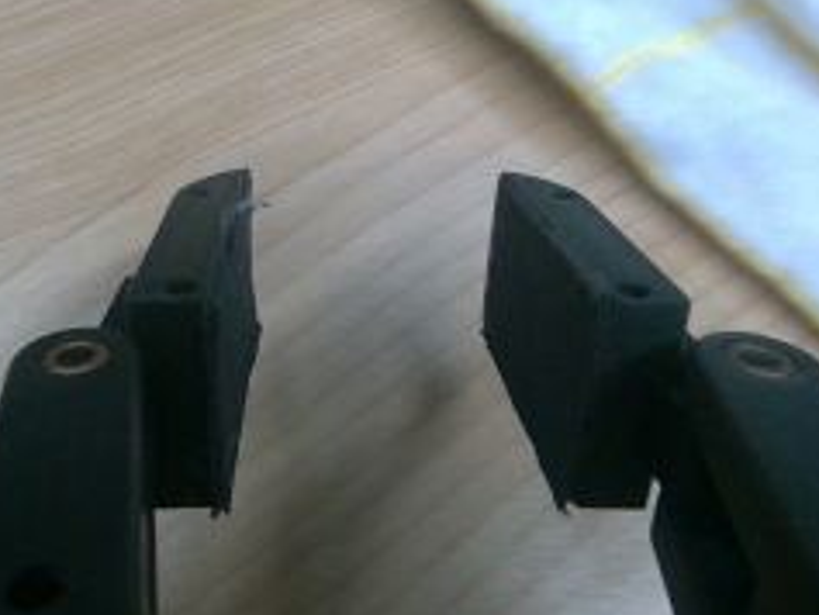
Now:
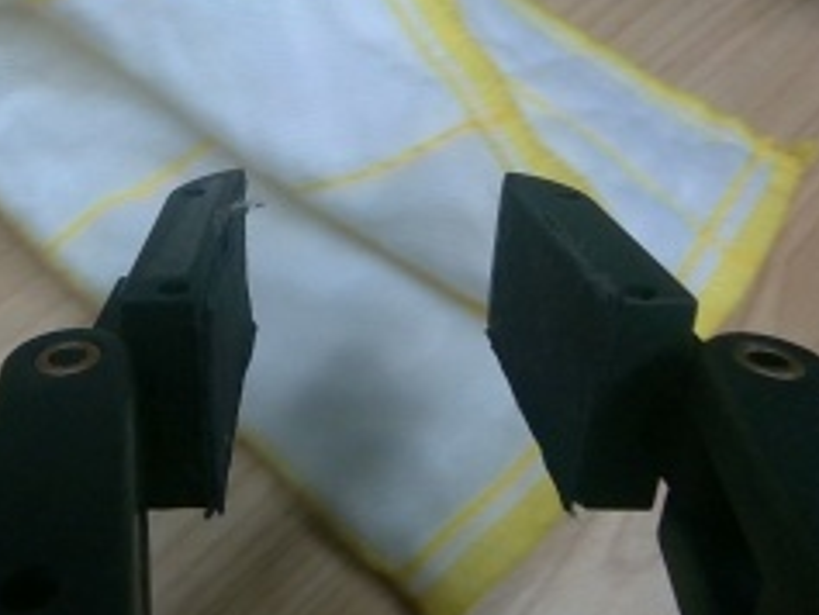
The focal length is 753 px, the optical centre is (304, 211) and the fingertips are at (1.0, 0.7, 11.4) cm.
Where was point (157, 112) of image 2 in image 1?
out of view
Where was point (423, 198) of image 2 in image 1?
out of view
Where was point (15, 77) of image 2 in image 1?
out of view
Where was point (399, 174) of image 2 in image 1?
out of view
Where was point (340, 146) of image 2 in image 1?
out of view
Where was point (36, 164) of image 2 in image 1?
[574, 4]
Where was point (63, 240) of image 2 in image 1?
[606, 82]
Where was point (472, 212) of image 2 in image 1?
out of view
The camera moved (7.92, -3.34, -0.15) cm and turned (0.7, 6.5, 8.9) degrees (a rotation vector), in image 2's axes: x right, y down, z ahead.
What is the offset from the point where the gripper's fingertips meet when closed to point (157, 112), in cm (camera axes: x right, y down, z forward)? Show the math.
Same point in image 1: out of view, so can't triangulate
Depth ≈ 14.9 cm
Right of the camera = (x − centre x) × depth ÷ focal length = (157 − 304) × 14.9 ÷ 753 = -2.9 cm
Down from the camera = (y − centre y) × depth ÷ focal length = (112 − 211) × 14.9 ÷ 753 = -2.0 cm
From the fingertips = (right, down, depth) − fingertips = (-2.9, -2.0, 14.9) − (1.0, 0.7, 11.4) = (-3.9, -2.7, 3.5) cm
Between the fingers? no
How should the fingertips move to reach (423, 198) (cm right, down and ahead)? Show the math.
Same point in image 1: out of view, so can't triangulate
Depth ≈ 14.3 cm
Right of the camera = (x − centre x) × depth ÷ focal length = (423 − 304) × 14.3 ÷ 753 = 2.3 cm
Down from the camera = (y − centre y) × depth ÷ focal length = (198 − 211) × 14.3 ÷ 753 = -0.2 cm
From the fingertips = (right, down, depth) − fingertips = (2.3, -0.2, 14.3) − (1.0, 0.7, 11.4) = (1.3, -0.9, 2.9) cm
Between the fingers? no
